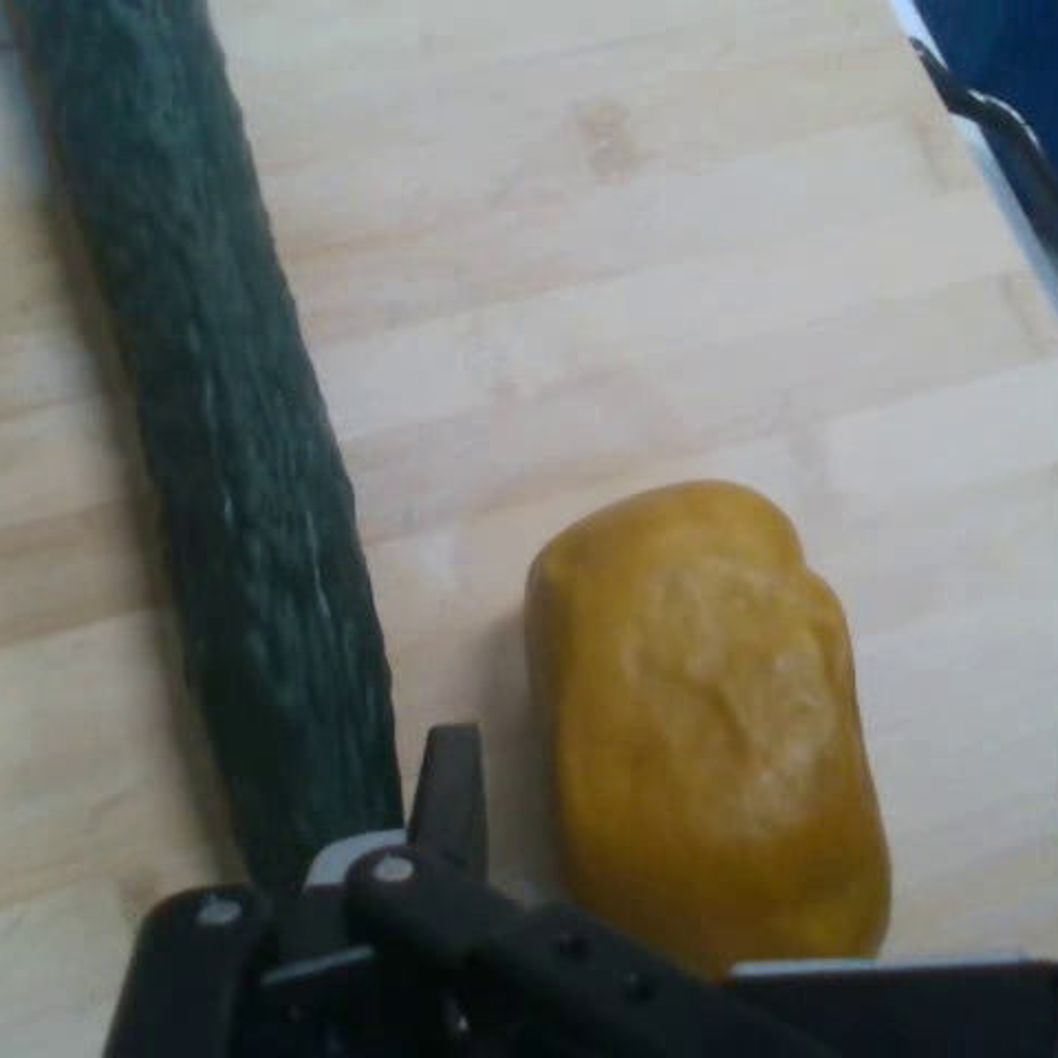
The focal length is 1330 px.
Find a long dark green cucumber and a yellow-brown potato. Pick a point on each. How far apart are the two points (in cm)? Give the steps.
Long dark green cucumber: pixel (228, 463), depth ≈ 23.9 cm
Yellow-brown potato: pixel (713, 717), depth ≈ 21.7 cm
Gap in the image plane ≈ 9.4 cm
Depth gap = 23.9 − 21.7 = 2.2 cm
Straight-line distance = √(gap in the image plane² + depth gap²) = √(9.4² + 2.2²) = 9.7 cm
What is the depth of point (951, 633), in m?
0.276
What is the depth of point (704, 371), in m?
0.294
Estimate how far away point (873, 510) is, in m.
0.285
